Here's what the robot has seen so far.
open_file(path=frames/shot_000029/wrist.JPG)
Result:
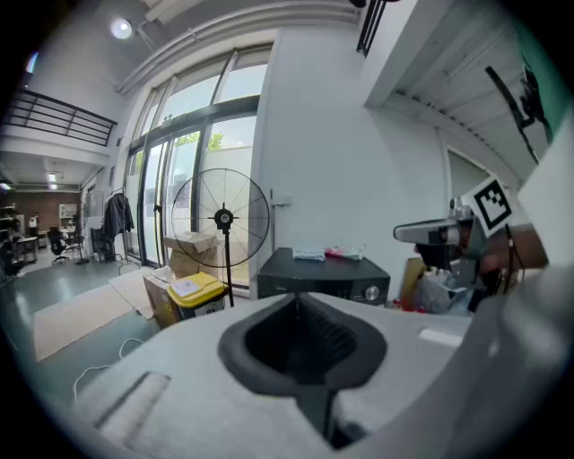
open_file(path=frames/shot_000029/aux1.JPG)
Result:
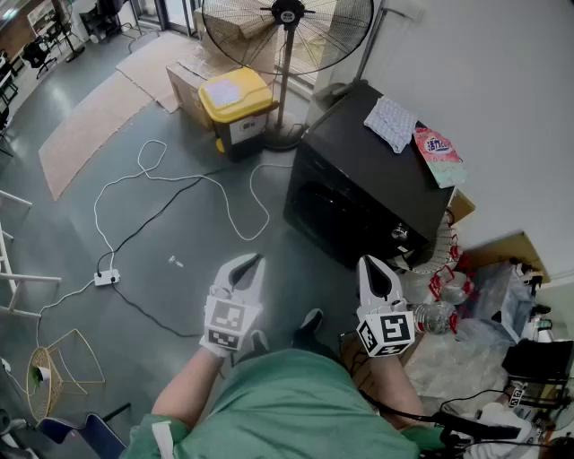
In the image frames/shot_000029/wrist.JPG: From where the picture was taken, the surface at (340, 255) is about 76.1cm away.
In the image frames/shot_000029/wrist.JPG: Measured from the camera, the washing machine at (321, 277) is 51.9cm away.
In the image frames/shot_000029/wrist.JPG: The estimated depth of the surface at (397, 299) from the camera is 118.8cm.
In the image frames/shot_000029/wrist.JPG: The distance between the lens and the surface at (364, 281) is 48.6cm.
